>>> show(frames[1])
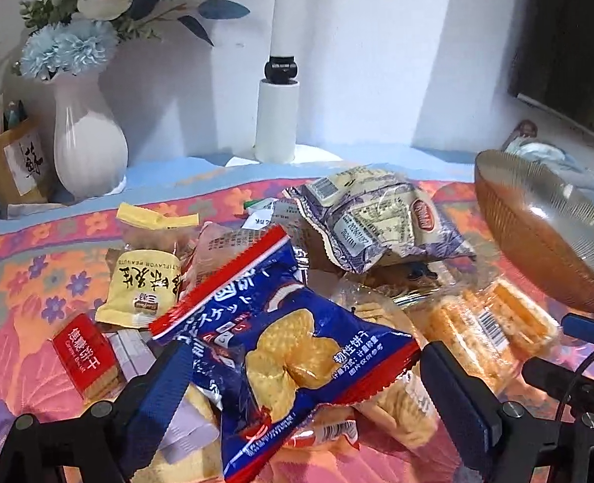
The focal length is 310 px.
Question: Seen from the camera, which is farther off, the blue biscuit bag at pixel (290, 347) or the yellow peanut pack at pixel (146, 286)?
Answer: the yellow peanut pack

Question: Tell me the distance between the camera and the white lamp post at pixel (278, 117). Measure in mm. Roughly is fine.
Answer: approx. 325 millimeters

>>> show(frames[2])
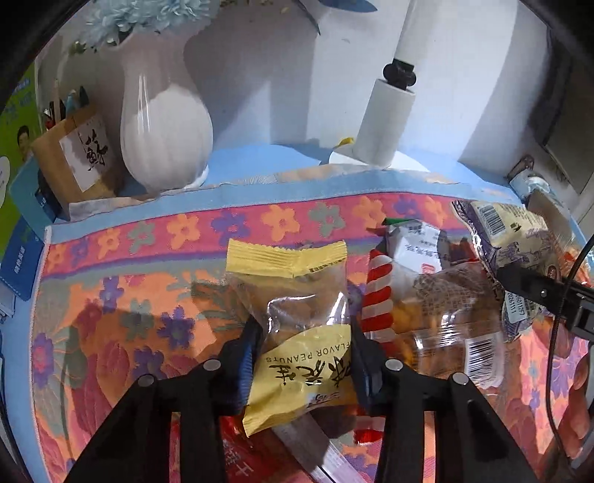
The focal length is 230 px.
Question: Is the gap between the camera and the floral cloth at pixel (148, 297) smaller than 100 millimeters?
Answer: no

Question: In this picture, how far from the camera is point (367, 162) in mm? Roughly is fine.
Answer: approx. 237 millimeters

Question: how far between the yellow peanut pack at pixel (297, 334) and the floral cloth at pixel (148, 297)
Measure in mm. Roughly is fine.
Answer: approx. 107 millimeters

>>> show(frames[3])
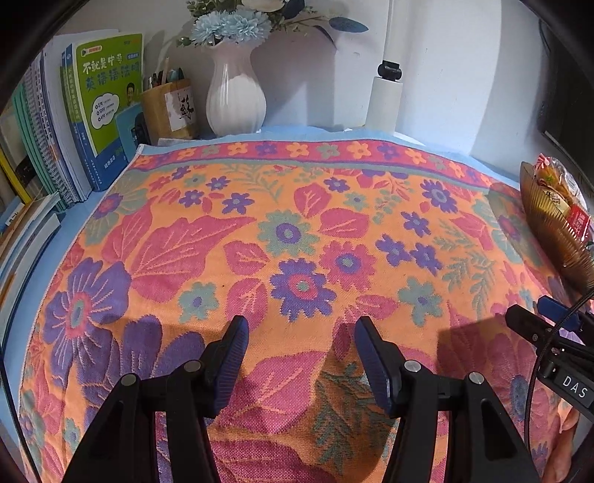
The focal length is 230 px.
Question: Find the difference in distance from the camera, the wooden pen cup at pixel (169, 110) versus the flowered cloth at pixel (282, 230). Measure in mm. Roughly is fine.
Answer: approx. 82 millimeters

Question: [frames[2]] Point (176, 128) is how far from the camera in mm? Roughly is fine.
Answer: approx. 143 millimeters

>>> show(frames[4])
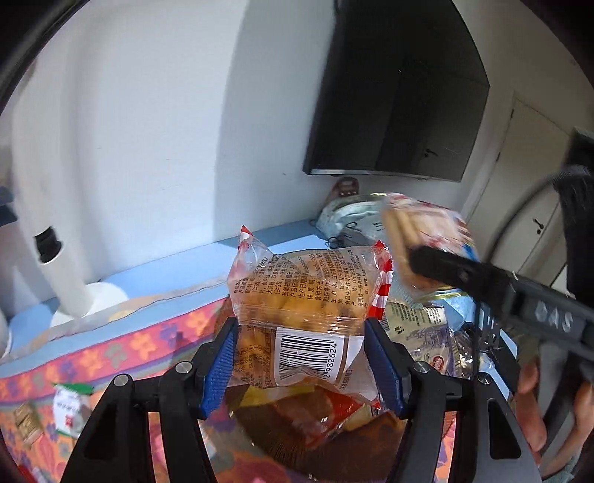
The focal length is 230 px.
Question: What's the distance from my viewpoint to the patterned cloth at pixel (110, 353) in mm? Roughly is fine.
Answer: approx. 176 millimeters

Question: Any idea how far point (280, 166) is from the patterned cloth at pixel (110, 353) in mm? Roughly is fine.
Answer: approx. 373 millimeters

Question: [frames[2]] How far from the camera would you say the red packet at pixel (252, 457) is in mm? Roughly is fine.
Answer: approx. 83 millimeters

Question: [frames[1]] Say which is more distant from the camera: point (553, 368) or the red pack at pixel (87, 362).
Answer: the red pack at pixel (87, 362)

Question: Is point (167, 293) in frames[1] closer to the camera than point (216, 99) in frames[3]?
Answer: yes

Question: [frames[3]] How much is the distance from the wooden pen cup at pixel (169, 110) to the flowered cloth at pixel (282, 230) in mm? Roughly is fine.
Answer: approx. 293 millimeters

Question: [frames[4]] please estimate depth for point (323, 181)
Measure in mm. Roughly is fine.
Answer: approx. 457 millimeters

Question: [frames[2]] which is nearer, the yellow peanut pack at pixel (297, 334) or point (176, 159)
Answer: the yellow peanut pack at pixel (297, 334)

